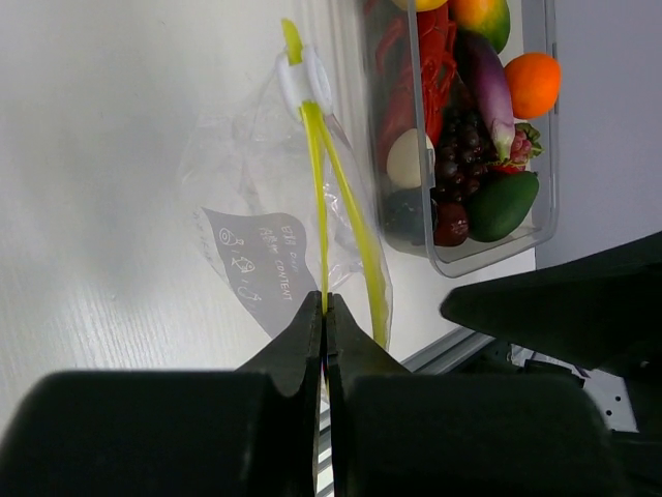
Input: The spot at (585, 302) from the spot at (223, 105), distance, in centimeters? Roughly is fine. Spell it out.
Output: twenty-nine centimetres
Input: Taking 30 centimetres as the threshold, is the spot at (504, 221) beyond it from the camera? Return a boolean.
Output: true
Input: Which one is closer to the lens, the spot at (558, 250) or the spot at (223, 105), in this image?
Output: the spot at (223, 105)
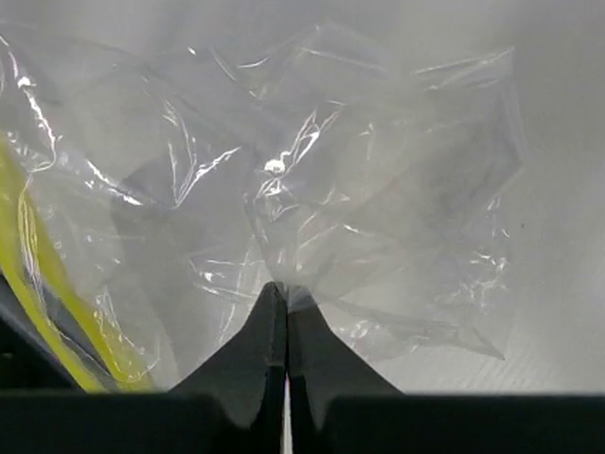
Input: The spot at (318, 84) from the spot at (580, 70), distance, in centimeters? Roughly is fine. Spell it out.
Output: thirteen centimetres
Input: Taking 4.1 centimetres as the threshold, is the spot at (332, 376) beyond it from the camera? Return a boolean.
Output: true
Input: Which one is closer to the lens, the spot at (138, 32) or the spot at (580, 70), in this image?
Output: the spot at (580, 70)
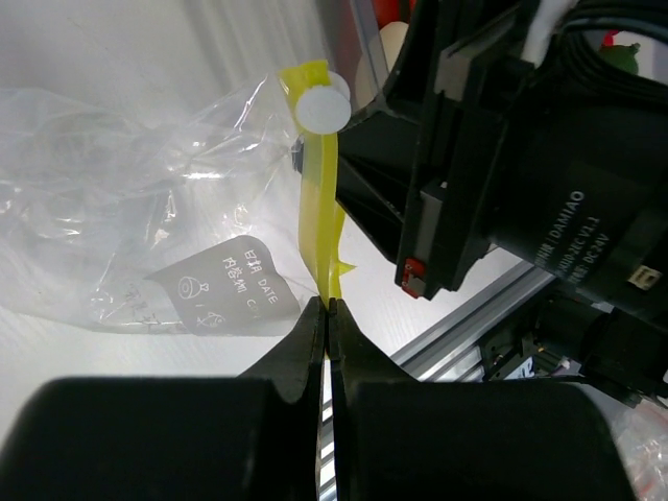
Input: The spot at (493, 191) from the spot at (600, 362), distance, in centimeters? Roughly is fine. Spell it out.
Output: thirty-eight centimetres
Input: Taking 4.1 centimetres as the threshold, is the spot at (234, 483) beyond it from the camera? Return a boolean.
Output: false
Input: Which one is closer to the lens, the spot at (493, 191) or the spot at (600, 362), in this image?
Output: the spot at (493, 191)
